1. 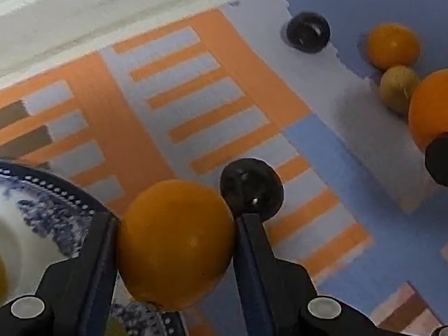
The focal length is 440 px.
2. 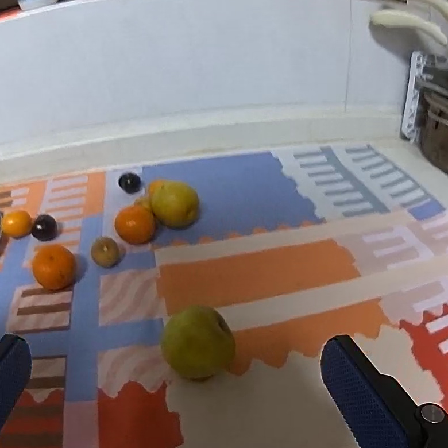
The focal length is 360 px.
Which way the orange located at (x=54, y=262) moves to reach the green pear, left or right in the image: right.
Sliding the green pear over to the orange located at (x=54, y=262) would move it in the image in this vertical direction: up.
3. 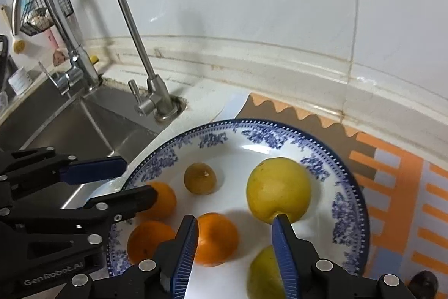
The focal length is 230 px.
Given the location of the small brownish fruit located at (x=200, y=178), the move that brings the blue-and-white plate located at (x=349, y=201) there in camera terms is 0.120 metres to the left, 0.017 metres up and 0.026 metres forward.
